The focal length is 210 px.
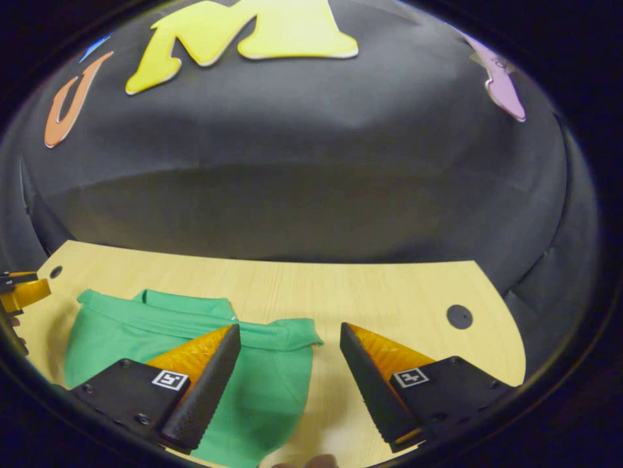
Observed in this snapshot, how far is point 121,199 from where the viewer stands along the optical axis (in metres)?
0.246

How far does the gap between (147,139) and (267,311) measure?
32.8 cm

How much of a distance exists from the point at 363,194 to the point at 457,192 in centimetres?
16.8

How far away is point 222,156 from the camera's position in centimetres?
23.0

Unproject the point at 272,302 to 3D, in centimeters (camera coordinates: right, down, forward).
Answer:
(-5.2, 10.6, 26.5)

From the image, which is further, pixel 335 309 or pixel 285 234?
pixel 285 234

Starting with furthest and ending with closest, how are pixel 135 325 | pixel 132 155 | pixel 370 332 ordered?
1. pixel 132 155
2. pixel 135 325
3. pixel 370 332

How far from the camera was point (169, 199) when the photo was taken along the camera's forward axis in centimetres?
26.1

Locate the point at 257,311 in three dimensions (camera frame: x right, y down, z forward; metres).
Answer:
(-0.069, 0.115, 0.250)

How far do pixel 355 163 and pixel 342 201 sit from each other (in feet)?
0.204

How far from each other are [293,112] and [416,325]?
345mm

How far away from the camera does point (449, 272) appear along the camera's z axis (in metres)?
0.336

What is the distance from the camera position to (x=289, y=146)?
22.9 centimetres

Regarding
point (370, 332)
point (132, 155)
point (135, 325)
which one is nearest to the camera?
point (370, 332)

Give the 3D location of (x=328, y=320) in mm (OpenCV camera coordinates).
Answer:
(25, 126, 246)

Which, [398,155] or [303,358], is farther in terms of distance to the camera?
[398,155]

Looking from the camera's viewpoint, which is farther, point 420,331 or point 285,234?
point 285,234

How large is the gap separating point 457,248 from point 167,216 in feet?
1.809

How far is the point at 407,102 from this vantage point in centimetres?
19.0

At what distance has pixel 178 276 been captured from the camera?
28.3 cm

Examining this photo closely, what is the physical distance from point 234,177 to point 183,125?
0.368 feet

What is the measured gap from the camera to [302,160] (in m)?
0.242

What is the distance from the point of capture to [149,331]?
0.179 meters
